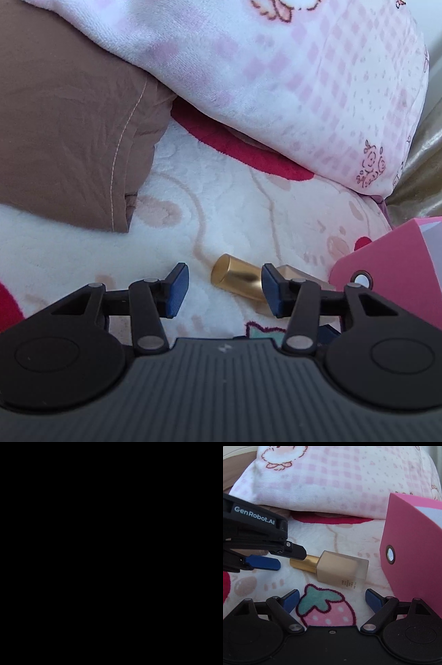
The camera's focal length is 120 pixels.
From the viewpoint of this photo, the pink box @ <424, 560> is 8.7 centimeters away.
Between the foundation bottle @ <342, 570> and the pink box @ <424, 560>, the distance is 9.6 centimeters.
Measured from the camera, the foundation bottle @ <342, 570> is 15.3 centimeters away.
